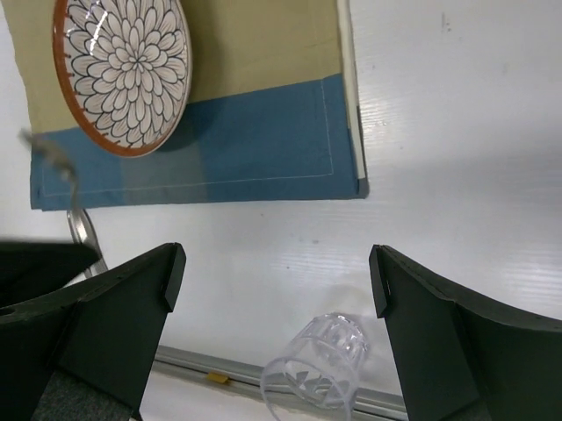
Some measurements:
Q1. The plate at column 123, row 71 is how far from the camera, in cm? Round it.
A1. 39cm

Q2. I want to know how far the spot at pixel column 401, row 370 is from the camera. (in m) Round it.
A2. 0.12m

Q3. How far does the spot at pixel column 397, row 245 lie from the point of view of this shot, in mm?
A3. 308mm

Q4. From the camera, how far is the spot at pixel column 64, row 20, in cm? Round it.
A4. 38cm

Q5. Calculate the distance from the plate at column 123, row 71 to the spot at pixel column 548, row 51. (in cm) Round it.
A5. 40cm

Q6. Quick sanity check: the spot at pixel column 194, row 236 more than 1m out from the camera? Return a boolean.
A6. false

